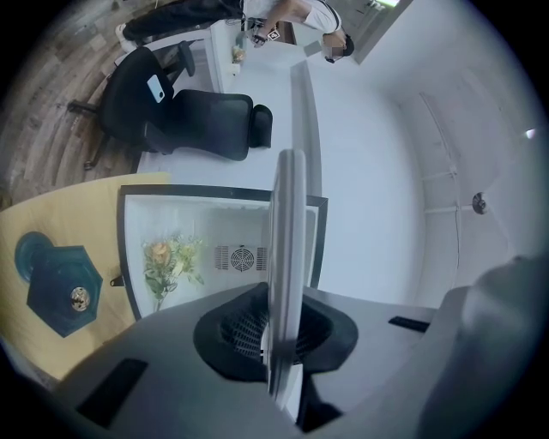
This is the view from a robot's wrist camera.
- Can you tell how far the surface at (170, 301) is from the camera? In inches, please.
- 11.8 inches
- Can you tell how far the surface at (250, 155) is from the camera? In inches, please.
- 31.7 inches
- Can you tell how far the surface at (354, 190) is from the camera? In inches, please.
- 32.1 inches
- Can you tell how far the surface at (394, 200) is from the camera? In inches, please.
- 35.6 inches
